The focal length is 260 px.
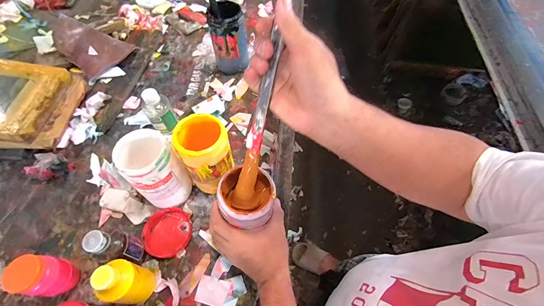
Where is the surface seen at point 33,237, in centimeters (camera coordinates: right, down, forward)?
(-48.2, 17.0, 53.3)

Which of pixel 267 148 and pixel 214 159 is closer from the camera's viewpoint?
pixel 214 159

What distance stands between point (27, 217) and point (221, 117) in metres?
0.463

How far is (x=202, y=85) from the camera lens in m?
0.750

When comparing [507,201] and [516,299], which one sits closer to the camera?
[516,299]

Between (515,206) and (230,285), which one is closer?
(515,206)

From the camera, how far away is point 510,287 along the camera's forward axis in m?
0.237

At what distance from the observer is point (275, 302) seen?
1.281ft

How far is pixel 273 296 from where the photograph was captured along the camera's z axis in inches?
15.58

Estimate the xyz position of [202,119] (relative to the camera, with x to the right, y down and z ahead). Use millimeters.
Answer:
(-130, -63, 490)

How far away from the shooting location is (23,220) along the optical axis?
55.2 cm

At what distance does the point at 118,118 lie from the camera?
687mm

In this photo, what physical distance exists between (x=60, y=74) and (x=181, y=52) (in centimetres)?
32.2

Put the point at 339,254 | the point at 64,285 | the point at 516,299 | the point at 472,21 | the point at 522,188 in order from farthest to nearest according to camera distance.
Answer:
the point at 339,254
the point at 472,21
the point at 64,285
the point at 522,188
the point at 516,299

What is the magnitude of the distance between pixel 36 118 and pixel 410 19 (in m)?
2.587

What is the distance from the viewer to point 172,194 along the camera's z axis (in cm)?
51.8

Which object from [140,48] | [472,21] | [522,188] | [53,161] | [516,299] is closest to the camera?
[516,299]

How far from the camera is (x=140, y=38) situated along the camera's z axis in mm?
814

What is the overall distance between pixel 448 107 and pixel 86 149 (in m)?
2.408

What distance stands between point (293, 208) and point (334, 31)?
1.927m

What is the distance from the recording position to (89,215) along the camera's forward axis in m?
0.562

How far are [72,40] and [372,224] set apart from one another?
5.196 feet

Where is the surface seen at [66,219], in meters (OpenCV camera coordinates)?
(-0.434, 0.140, 0.555)
